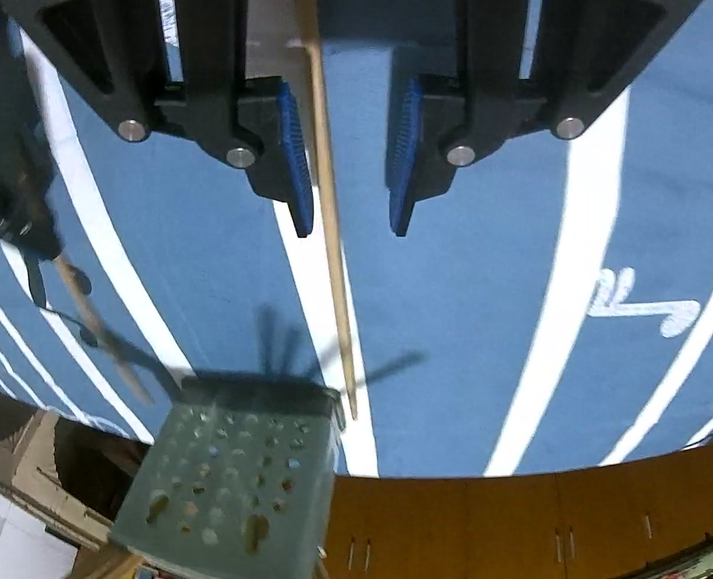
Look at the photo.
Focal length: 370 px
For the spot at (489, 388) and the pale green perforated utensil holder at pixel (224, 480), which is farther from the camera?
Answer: spot at (489, 388)
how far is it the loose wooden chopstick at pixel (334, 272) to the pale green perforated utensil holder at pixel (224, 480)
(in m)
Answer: 0.142
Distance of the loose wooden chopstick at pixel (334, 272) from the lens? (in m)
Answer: 0.179
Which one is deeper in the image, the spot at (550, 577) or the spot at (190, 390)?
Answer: spot at (550, 577)
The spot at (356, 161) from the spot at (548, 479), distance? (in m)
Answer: 1.503
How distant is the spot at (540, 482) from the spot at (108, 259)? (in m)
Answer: 1.523
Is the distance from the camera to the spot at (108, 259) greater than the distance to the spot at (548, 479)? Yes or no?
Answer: no
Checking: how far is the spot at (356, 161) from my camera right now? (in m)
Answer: 0.146
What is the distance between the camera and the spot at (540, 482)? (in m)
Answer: 1.160
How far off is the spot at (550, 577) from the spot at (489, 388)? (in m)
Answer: 1.263
